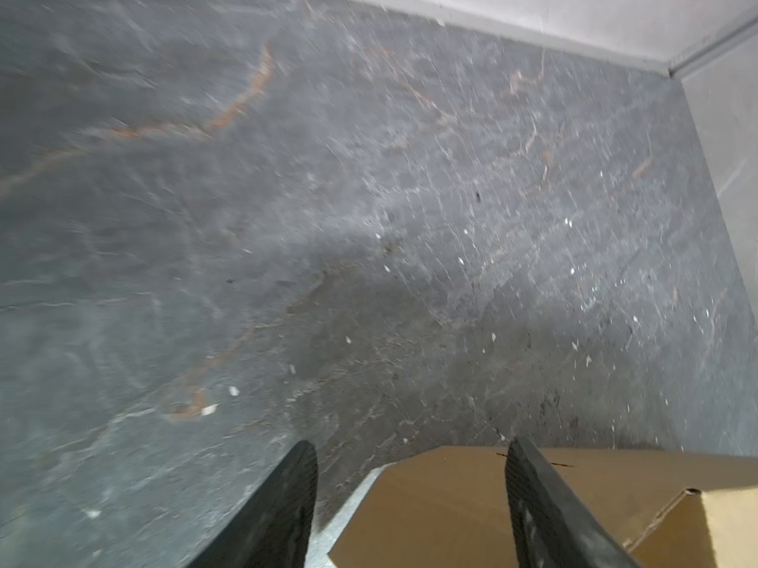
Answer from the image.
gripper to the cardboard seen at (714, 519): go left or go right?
right
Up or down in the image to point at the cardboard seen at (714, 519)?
down
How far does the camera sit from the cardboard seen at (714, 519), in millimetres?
121
